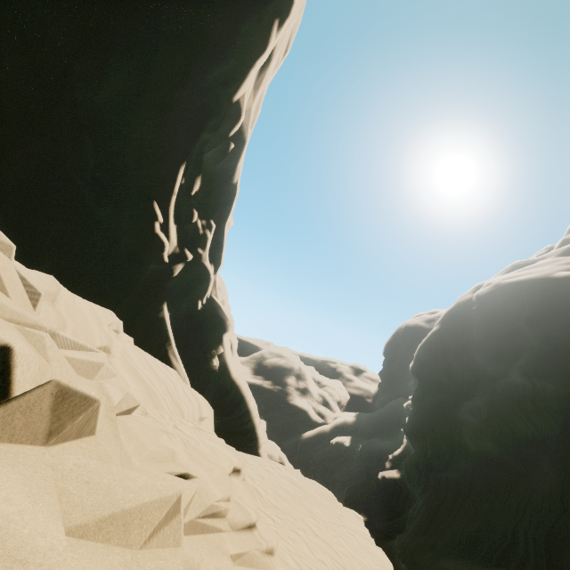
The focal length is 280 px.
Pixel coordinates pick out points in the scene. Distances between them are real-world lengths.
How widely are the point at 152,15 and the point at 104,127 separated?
3852 mm

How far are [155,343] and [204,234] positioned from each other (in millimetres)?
6485

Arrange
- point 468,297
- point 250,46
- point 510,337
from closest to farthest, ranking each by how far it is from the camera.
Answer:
point 250,46, point 510,337, point 468,297

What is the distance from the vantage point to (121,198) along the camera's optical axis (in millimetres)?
11734

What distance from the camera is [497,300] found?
1154 inches

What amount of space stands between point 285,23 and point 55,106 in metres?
8.66

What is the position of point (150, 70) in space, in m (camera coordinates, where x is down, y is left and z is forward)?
(-7.06, 4.42, 9.39)

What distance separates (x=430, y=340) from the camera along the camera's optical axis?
1467 inches

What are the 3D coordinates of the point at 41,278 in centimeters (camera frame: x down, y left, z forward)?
(-18, 641, 750)

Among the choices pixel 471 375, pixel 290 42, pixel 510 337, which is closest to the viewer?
pixel 290 42

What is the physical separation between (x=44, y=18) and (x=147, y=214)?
20.4ft

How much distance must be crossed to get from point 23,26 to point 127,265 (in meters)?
8.16

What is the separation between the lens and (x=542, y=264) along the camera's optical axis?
29953 millimetres

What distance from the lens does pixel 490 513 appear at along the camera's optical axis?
21.9 m

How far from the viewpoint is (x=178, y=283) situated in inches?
643

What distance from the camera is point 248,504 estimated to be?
6.40 m

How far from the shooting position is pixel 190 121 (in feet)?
37.5

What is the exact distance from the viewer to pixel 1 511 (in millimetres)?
1085

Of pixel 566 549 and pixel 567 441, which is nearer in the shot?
pixel 566 549

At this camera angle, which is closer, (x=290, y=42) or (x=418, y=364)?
(x=290, y=42)

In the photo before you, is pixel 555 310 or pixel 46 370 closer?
pixel 46 370

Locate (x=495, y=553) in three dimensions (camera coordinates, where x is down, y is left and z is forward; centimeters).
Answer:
(1817, -1425, 1928)

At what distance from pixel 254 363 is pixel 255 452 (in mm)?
49563
